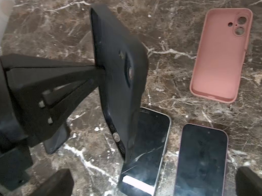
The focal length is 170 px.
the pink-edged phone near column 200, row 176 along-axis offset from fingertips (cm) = 10
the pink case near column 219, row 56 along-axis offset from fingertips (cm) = 21
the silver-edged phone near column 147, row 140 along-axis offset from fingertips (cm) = 16
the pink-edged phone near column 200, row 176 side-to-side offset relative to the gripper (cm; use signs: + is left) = -7
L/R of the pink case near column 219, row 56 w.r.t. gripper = right
